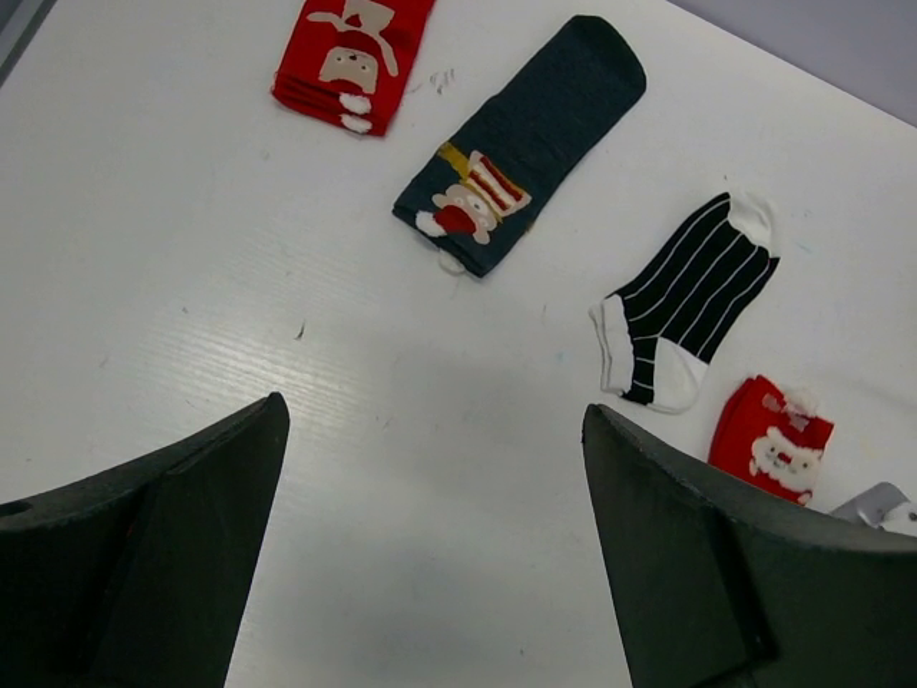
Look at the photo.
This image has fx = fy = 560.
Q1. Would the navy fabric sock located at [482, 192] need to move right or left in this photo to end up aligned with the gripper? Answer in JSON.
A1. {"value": "left"}

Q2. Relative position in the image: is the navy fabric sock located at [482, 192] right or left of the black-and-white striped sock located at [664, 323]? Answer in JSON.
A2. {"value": "left"}

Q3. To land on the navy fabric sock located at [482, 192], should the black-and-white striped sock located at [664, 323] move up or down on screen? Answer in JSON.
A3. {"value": "up"}

